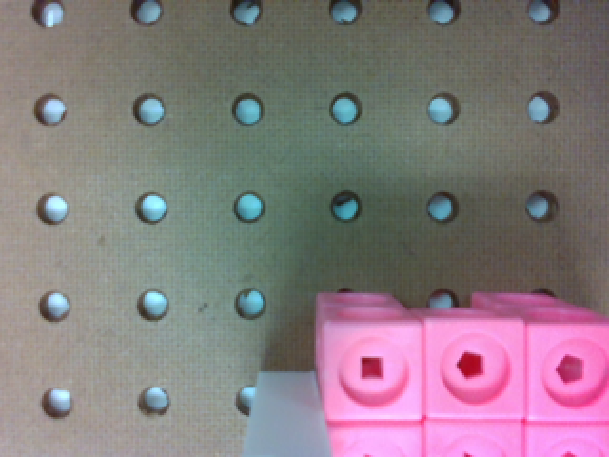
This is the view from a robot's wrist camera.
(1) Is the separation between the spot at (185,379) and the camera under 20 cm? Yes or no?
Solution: Yes
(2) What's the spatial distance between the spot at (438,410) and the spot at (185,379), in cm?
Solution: 7.0
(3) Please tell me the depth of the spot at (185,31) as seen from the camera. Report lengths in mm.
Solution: 150
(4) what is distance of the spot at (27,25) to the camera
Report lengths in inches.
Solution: 5.9
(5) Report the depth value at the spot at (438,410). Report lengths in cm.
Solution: 11.3
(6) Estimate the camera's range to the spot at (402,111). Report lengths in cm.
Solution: 15.1
